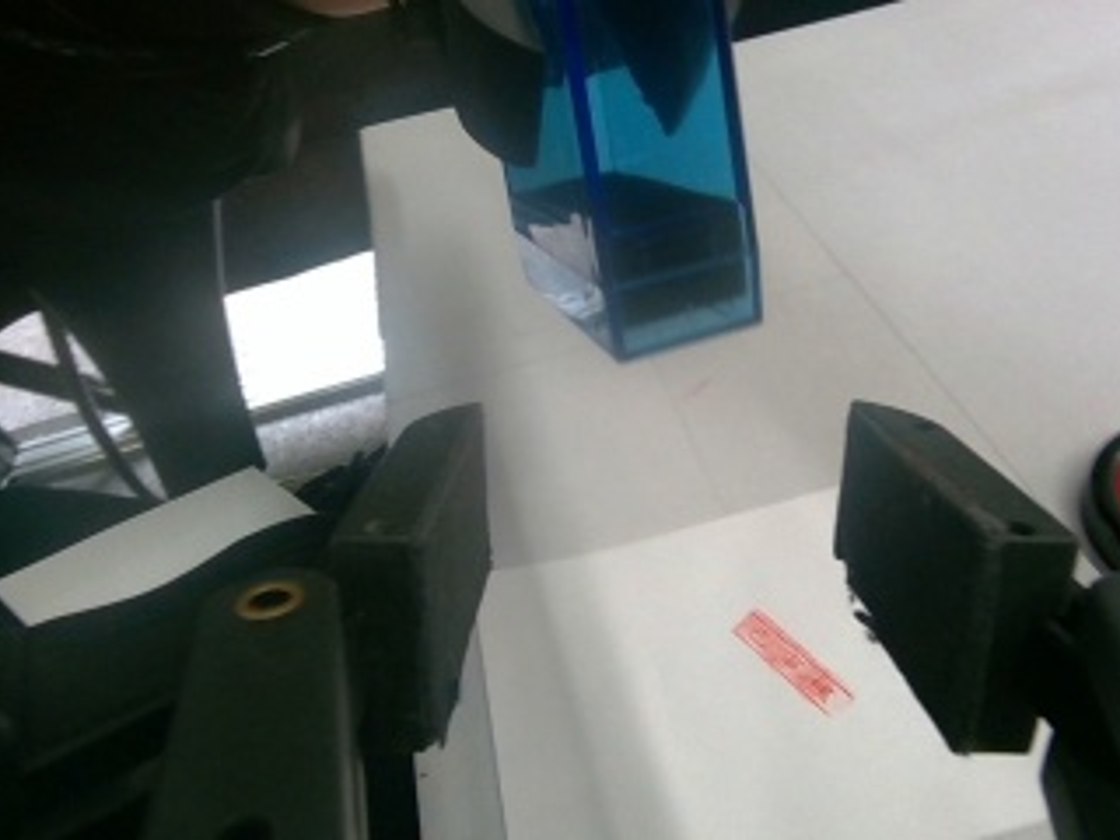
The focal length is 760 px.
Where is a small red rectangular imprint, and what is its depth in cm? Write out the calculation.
Location: (792, 663)
Opposite edges: (743, 616), (842, 705)
Span in pixels = sqrt((842 - 743)^2 + (705 - 616)^2) = 133 px
Actual span ≈ 3.5 cm
Depth = focal length * actual span / span in pixels = 760 * 3.5 / 133 = 20.0 cm
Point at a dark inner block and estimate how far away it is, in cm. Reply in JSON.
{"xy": [638, 218], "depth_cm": 9.9}
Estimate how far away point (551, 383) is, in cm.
29.9
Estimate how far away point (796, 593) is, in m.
0.224
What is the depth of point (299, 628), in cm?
6.3
